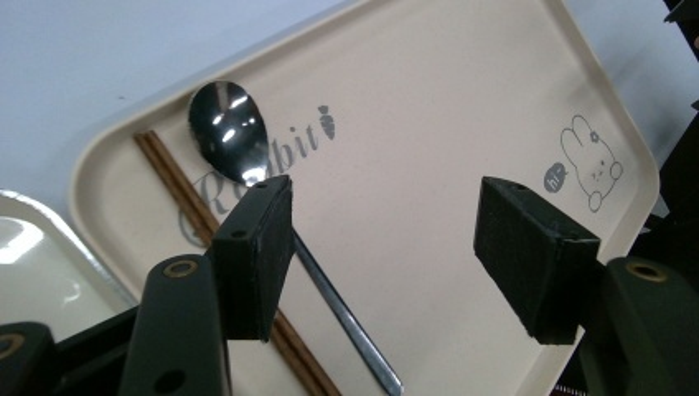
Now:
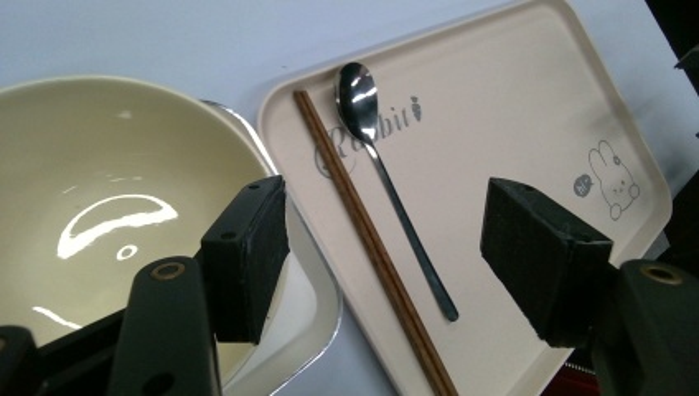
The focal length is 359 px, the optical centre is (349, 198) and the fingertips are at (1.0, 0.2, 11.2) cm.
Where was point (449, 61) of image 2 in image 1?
[370, 48]
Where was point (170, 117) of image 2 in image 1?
out of view
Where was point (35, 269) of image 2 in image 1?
out of view
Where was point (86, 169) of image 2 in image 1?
out of view
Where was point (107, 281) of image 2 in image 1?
out of view
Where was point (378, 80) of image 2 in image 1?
[263, 94]
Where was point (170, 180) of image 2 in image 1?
out of view
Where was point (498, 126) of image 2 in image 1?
[445, 122]
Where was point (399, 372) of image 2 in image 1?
out of view
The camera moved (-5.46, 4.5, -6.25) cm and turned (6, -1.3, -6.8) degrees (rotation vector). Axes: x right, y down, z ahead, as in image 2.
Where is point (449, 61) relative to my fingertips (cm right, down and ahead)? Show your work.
Match in image 1: (370, 48)
Lens distortion: small
Without the rotation = (370, 48) rotated by (-6, 1.3, 6.8) degrees = (392, 94)
Parallax in x = 392 − 449 = -57 px
Pixels from centre = 392 − 349 = 43 px
Depth = (focal length × move right − pixels from centre × move ahead) / parallax = (359 × (-5.46) − 43 × (-6.25)) / (-57) = (-1960.14 − (-268.75)) / (-57) = -1691.39 / (-57) = 29.7 cm
Right of the camera = (x − centre x) × depth / focal length = (449 − 349) × 29.7 / 359 = 8.3 cm
Down from the camera = (y − centre y) × depth / focal length = (61 − 198) × 29.7 / 359 = -11.3 cm
From the fingertips = (right, down, depth) − fingertips = (8.3, -11.3, 29.7) − (1.0, 0.2, 11.2) = (7.3, -11.5, 18.5) cm
Between the fingers? no
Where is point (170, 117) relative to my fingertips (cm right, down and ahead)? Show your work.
Match in image 1: out of view, so can't triangulate
Depth ≈ 14.4 cm
Right of the camera = (x − centre x) × depth / focal length = (170 − 349) × 14.4 / 359 = -7.2 cm
Down from the camera = (y − centre y) × depth / focal length = (117 − 198) × 14.4 / 359 = -3.2 cm
From the fingertips = (right, down, depth) − fingertips = (-7.2, -3.2, 14.4) − (1.0, 0.2, 11.2) = (-8.2, -3.4, 3.2) cm
Between the fingers? no
